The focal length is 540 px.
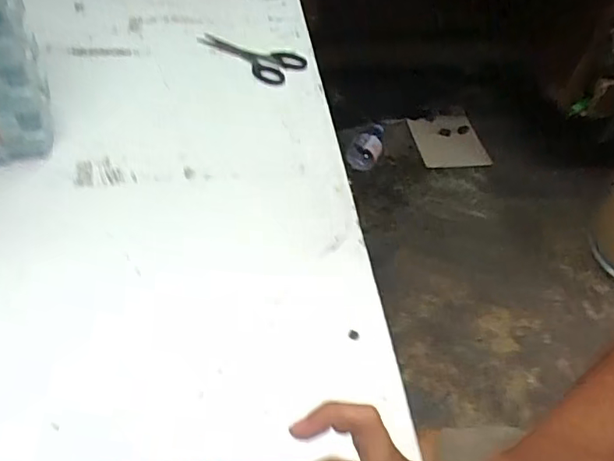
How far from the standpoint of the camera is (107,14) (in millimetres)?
755

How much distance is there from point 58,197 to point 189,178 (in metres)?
0.122

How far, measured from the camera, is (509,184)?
4.946 feet

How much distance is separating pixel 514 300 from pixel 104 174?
3.443ft

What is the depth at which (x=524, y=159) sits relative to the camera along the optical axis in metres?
1.475

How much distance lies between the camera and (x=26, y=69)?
0.499 metres

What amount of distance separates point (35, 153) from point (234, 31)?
325 mm

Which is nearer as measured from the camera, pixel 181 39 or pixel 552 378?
pixel 181 39

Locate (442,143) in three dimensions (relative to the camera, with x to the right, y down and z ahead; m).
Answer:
(0.414, -0.266, 1.654)

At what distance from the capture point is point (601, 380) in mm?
333

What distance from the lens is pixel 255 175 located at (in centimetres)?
53.2

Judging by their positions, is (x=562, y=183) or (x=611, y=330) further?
(x=562, y=183)

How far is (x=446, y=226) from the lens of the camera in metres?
1.453

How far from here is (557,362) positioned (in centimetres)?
116.4

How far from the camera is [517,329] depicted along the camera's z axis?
1.227 meters

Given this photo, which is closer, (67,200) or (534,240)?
(67,200)

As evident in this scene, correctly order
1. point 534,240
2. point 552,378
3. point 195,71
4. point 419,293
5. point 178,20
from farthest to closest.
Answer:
point 534,240
point 419,293
point 552,378
point 178,20
point 195,71

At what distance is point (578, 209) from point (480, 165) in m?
0.292

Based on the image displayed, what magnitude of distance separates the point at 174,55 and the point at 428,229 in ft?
2.974

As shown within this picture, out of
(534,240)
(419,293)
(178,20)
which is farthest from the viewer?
(534,240)

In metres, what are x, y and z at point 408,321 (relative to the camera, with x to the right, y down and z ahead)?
(0.227, 0.204, 1.206)

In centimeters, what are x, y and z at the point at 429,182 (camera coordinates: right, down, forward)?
(35.5, -13.9, 156.4)

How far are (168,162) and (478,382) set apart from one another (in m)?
0.855
